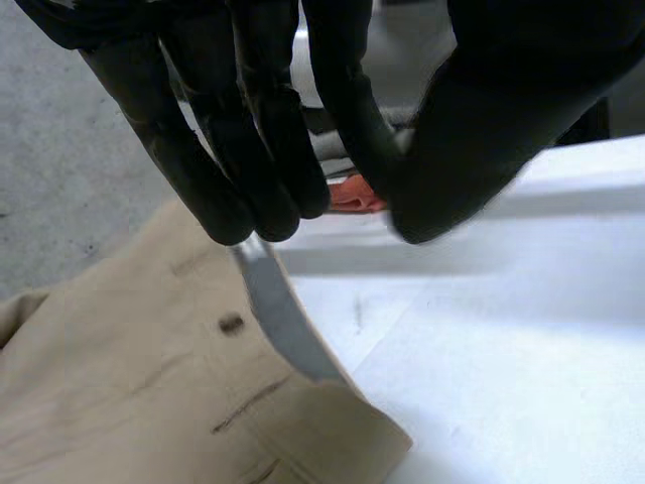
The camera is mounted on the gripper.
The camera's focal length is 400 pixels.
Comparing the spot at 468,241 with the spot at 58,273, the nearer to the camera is the spot at 468,241.
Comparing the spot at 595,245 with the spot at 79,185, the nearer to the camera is the spot at 595,245.
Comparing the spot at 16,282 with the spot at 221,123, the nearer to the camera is the spot at 221,123.
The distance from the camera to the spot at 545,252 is 309 millimeters.
